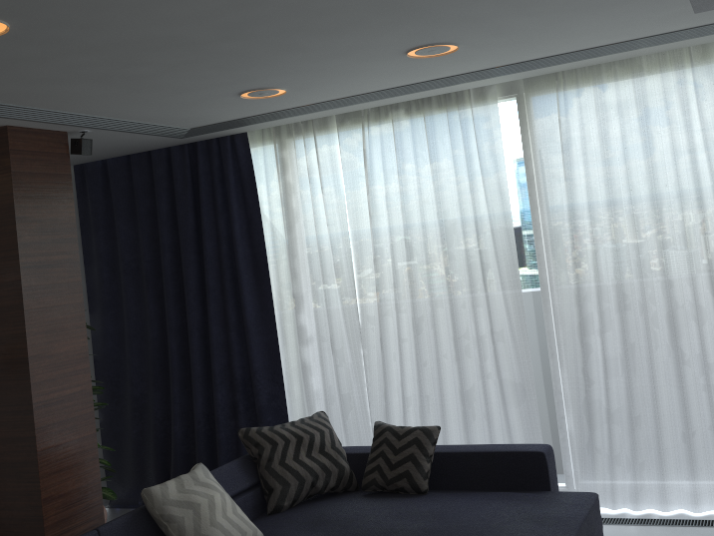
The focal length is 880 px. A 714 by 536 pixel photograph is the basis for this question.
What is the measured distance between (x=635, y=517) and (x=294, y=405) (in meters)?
2.29

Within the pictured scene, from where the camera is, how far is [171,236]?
6.35 meters

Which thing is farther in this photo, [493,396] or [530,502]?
[493,396]

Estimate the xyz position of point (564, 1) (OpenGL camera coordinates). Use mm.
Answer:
(844, 1079, -3497)

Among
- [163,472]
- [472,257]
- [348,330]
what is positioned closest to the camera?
[472,257]

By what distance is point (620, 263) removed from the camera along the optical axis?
5007 mm

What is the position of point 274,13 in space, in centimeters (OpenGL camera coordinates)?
(-30, 94, -320)

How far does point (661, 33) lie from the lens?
4319 mm

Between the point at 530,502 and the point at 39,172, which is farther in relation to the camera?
the point at 39,172

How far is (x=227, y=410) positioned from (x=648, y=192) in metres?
3.18

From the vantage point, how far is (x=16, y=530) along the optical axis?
4.89 meters

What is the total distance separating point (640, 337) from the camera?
504 cm

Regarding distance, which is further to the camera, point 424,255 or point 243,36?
point 424,255

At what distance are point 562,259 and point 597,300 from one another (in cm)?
31

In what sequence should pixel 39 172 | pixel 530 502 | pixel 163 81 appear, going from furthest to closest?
1. pixel 39 172
2. pixel 530 502
3. pixel 163 81

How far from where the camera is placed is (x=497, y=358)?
540cm

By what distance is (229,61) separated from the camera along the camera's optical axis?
12.7 ft

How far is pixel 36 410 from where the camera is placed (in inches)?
189

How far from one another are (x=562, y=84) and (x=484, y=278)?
1.25 metres

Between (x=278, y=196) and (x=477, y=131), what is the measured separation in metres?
1.50

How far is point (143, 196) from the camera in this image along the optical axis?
21.0 ft

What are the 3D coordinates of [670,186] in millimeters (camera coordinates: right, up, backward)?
(1767, 461, -4931)

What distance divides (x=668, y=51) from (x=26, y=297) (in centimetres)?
380
